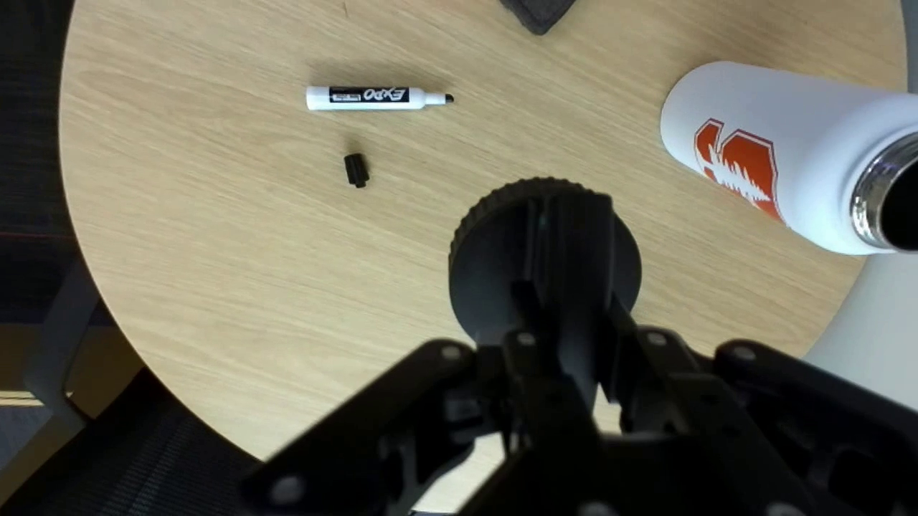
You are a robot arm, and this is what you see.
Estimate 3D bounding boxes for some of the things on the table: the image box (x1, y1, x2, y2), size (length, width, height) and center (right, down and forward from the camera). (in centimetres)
white dry-erase marker: [306, 86, 453, 110]; [11.6, 1.9, 1.8]; [-6.6, -13.4, 43.8] cm
black marker cap: [344, 153, 369, 188]; [2.5, 1.6, 1.6]; [-9.0, -7.9, 46.5] cm

